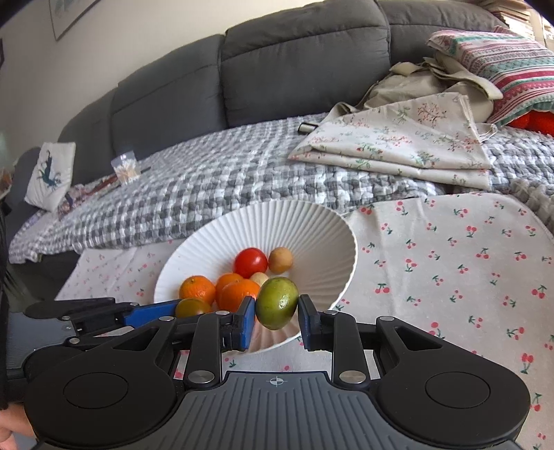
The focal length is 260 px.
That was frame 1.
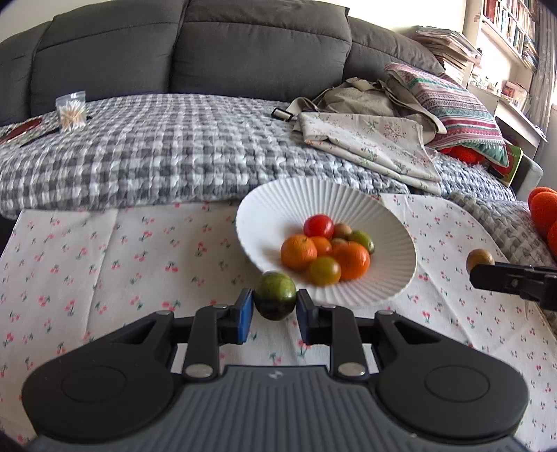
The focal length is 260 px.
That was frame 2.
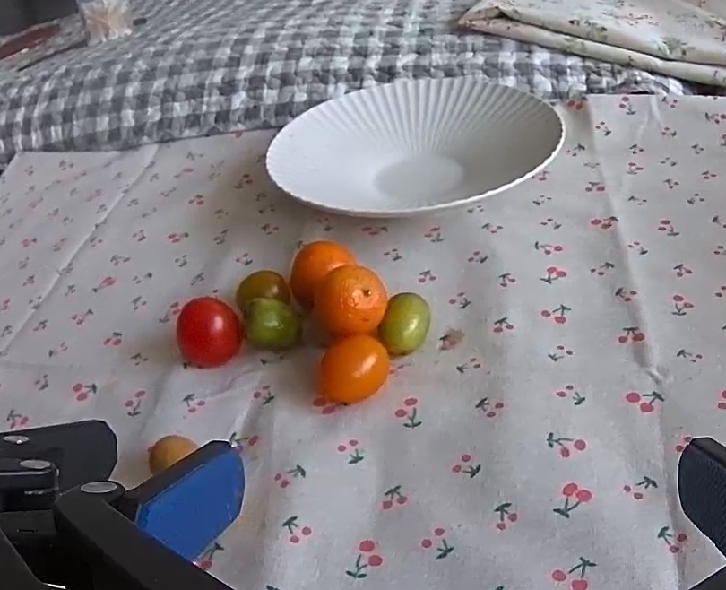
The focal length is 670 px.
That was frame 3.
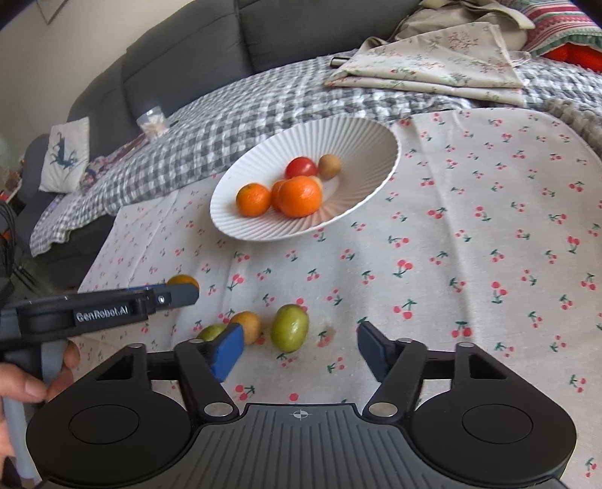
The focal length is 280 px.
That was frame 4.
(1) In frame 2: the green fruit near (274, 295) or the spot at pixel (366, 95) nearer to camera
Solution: The green fruit near (274, 295).
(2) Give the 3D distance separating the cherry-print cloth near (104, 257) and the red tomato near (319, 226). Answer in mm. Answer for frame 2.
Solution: 258 mm.
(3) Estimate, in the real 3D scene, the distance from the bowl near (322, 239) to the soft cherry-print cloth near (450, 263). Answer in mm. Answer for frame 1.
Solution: 140 mm.
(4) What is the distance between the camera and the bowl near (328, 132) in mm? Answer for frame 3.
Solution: 528 mm.
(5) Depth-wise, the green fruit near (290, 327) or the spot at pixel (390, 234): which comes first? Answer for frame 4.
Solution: The green fruit near (290, 327).
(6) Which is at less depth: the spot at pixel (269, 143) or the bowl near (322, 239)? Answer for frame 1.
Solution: The bowl near (322, 239).
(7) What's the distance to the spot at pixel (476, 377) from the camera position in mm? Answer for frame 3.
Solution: 328 mm.
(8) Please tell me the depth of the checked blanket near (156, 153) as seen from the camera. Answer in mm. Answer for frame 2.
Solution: 340 mm.
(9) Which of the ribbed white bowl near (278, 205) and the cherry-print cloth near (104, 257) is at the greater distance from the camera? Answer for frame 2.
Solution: The ribbed white bowl.
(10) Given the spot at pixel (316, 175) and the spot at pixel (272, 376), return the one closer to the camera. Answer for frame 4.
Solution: The spot at pixel (272, 376).
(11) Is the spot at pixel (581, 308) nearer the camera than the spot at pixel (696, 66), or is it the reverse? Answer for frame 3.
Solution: The spot at pixel (581, 308).
